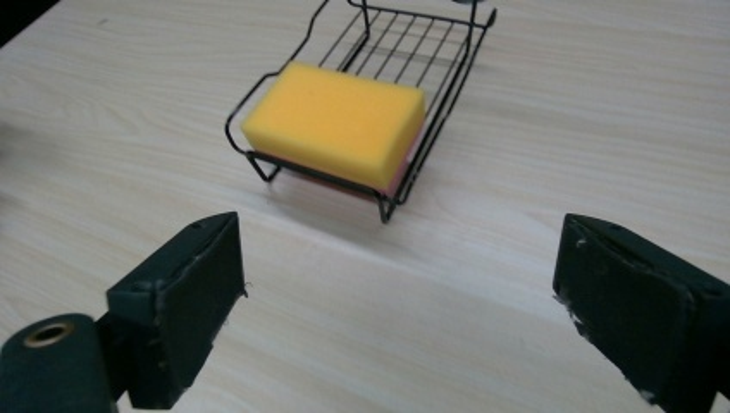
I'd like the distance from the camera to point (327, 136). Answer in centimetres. 23.9 centimetres.
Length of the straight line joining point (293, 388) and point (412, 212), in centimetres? 14.0 centimetres.
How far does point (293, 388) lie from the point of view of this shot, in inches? 8.9 inches.
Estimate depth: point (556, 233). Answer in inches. 9.9 inches.
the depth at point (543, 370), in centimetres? 21.2 centimetres.
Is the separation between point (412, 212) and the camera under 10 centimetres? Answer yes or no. No.
